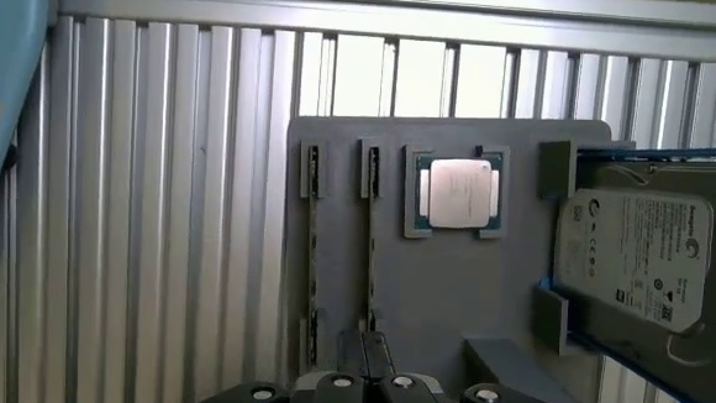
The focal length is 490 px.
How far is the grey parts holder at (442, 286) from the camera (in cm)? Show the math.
Real size: about 17.5 cm
Edges: (444, 387), (449, 119)
Size in the image = sqrt((449 - 444)^2 + (387 - 119)^2) = 268 px
Depth = focal length * real size / size in the image = 490 * 17.5 / 268 = 32.0 cm
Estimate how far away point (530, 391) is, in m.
0.240
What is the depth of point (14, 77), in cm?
26.7
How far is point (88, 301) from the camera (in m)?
0.322
